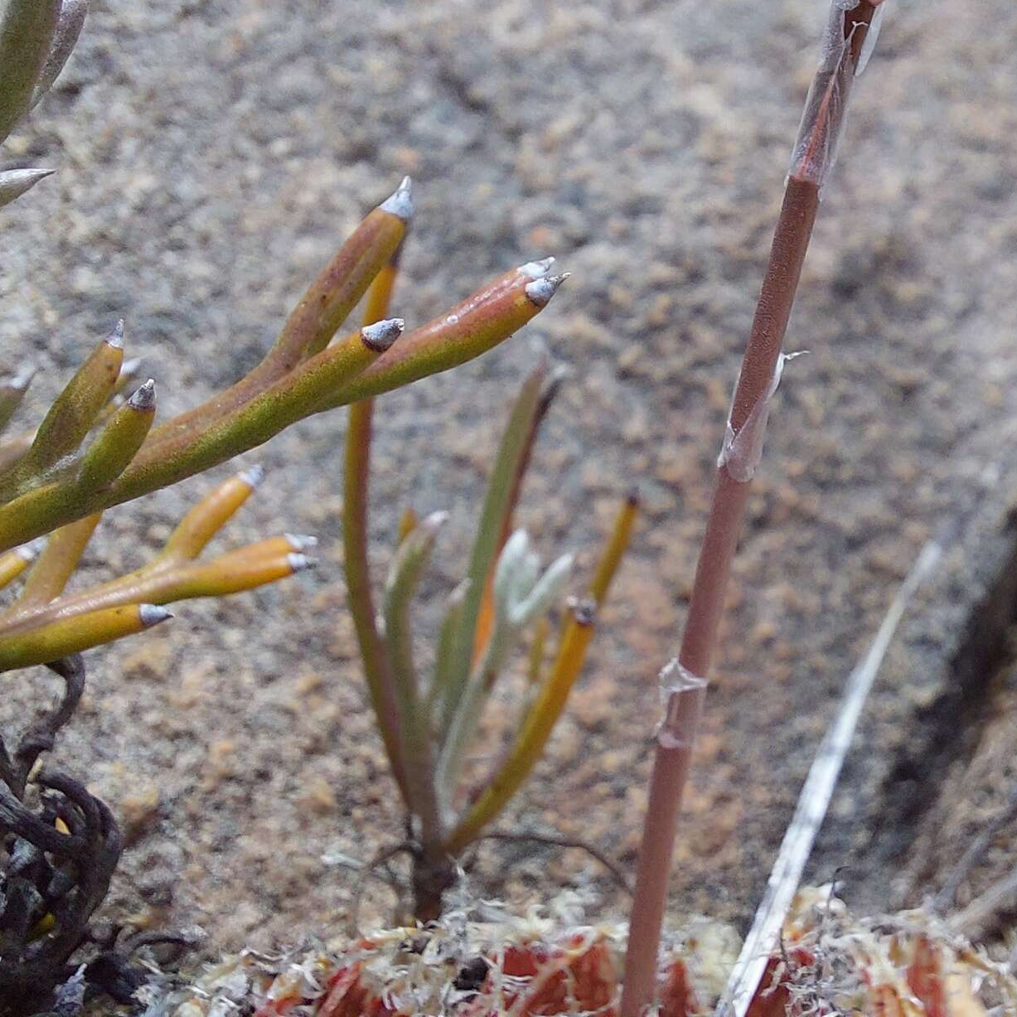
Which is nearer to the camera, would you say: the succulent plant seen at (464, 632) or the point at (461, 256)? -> succulent plant seen at (464, 632)
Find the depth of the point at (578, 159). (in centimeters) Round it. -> 20
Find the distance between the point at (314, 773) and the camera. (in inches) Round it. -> 7
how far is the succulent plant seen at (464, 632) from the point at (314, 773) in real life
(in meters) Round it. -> 0.02
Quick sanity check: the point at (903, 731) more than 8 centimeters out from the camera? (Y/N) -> Y.
